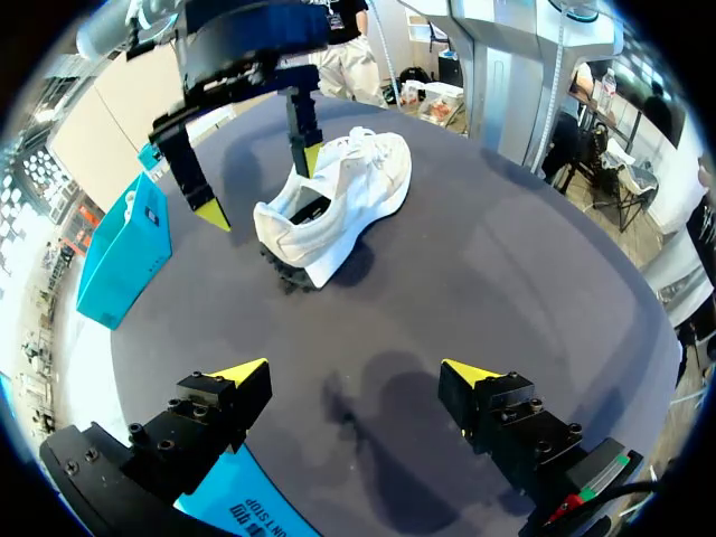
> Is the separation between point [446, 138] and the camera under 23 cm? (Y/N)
N
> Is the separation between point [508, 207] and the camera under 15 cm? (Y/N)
N
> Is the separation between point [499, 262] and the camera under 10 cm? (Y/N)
N
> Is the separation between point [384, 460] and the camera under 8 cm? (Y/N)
N
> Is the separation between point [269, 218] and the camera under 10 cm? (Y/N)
N
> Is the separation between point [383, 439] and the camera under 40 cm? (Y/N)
Y
